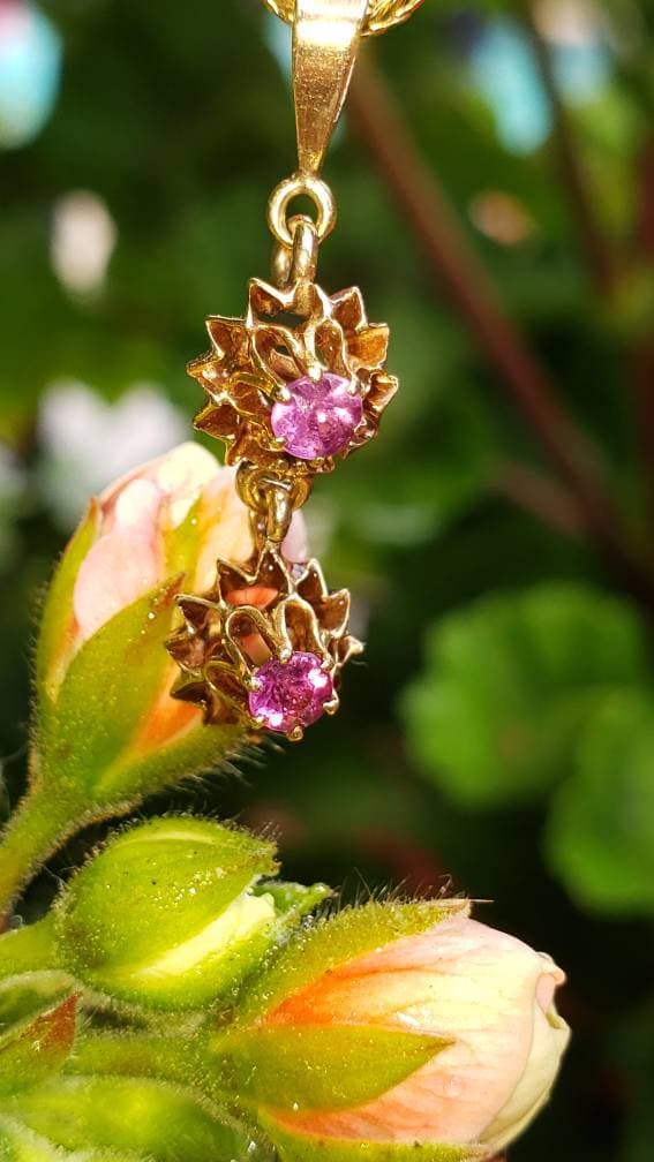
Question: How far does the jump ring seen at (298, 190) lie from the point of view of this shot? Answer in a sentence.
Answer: The jump ring seen at (298, 190) is at a depth of 11.1 centimetres.

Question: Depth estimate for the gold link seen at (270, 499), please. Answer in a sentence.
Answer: Seen from the camera, the gold link seen at (270, 499) lies at a depth of 10.9 centimetres.

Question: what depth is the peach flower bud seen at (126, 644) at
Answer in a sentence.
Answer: Seen from the camera, the peach flower bud seen at (126, 644) lies at a depth of 11.0 centimetres.

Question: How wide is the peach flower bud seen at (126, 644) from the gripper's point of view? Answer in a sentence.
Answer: Edge to edge, the peach flower bud seen at (126, 644) spans 1.0 centimetres.

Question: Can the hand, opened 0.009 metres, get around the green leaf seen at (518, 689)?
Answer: Nope

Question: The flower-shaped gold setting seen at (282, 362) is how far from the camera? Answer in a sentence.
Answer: From the lens, the flower-shaped gold setting seen at (282, 362) is about 10.7 centimetres away.

